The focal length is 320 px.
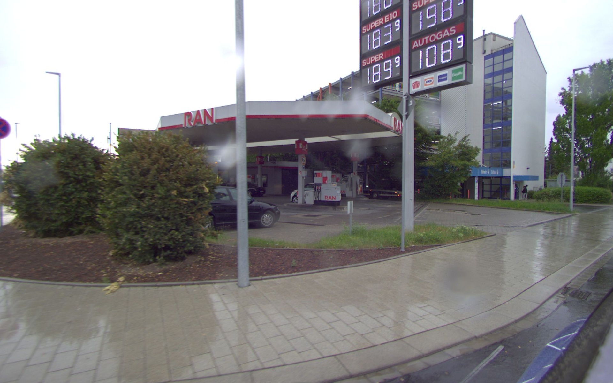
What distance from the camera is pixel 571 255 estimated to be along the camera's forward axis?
6783mm

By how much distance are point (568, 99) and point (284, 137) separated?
1461 inches

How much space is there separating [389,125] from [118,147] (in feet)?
52.5

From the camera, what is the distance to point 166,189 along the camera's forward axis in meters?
5.32

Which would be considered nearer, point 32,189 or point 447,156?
point 32,189

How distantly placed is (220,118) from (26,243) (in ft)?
36.8

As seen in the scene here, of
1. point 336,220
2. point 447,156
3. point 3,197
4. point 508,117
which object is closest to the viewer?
point 3,197

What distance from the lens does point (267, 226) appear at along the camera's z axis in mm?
11060

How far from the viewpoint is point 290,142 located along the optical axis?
27.1 metres

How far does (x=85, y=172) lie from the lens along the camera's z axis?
7487 mm

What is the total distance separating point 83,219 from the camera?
7727mm

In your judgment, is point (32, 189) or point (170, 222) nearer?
point (170, 222)

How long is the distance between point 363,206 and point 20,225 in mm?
16360

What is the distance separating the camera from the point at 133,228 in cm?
534

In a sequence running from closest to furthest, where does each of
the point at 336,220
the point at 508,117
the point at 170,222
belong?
the point at 170,222 < the point at 336,220 < the point at 508,117

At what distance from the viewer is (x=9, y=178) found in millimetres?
7237

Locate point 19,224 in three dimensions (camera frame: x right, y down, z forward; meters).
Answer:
(-6.89, 0.86, 7.73)

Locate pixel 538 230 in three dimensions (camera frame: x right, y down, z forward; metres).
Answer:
(7.86, 1.36, 10.53)

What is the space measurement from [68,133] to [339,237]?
22.9ft

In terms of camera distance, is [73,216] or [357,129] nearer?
[73,216]

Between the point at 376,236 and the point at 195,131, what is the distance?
16466 mm

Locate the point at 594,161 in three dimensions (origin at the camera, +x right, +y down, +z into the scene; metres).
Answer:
(33.61, -2.96, 36.46)

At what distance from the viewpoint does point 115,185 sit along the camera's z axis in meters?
5.95
